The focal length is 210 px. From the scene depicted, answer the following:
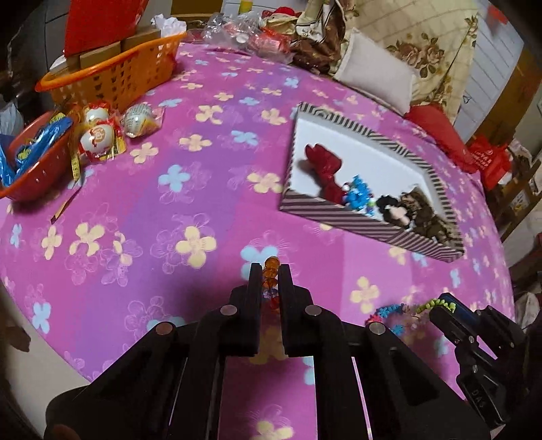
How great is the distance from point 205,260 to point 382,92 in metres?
1.000

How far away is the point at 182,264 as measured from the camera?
176 mm

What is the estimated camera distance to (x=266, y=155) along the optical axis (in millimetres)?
278

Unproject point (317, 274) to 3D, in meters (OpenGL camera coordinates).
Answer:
(0.050, -0.053, -0.202)

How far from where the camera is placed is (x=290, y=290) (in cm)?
9.2

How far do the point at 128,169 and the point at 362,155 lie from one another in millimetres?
374

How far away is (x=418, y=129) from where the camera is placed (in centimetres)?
52.8

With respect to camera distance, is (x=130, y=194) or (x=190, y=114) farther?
(x=190, y=114)

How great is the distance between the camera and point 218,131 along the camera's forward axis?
285 mm

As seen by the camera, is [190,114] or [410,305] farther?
[190,114]

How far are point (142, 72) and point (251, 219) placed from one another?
14.24 inches

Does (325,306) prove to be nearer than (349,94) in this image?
Yes

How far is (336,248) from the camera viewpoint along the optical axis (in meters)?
0.224

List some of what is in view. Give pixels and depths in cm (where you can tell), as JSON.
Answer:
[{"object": "white pillow", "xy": [376, 73], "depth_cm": 68.5}, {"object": "striped box", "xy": [339, 212], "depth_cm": 21.1}, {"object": "orange bead bracelet", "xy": [271, 267]}, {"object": "orange basket", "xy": [119, 71], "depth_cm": 20.0}, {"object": "red bowl", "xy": [37, 166]}]

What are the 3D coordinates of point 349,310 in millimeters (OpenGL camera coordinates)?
(82, -90, -187)

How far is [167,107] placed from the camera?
0.293 m

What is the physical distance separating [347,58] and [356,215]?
3.056ft

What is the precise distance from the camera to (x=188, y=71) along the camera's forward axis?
398 millimetres
